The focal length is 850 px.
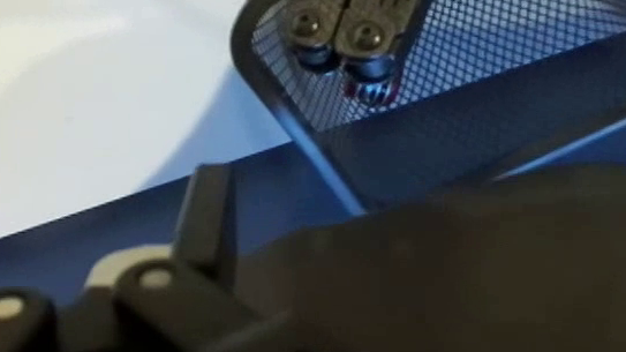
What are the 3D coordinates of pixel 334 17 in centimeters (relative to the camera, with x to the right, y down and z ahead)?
(0.5, -3.9, 20.5)

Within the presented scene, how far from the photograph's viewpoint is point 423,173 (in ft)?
0.77

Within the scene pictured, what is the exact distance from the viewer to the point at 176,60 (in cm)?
31.9

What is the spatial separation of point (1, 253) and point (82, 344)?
281 mm

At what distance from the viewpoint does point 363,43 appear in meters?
0.21

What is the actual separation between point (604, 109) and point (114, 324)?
161 millimetres

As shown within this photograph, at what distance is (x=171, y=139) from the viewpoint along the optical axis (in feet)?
1.15

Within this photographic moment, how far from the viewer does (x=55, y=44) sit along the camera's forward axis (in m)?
0.30

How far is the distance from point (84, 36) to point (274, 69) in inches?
5.16

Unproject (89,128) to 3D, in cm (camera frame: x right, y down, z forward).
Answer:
(-9.0, -1.9, 33.8)

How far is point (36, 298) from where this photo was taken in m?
0.11

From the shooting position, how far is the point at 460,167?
0.779 feet

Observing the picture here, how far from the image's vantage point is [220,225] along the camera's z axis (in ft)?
0.44

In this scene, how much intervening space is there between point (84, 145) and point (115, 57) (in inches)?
1.94

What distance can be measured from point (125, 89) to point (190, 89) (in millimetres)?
25

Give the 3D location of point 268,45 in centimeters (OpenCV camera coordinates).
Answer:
(-1.0, -3.0, 19.2)

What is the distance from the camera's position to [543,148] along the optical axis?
235 millimetres
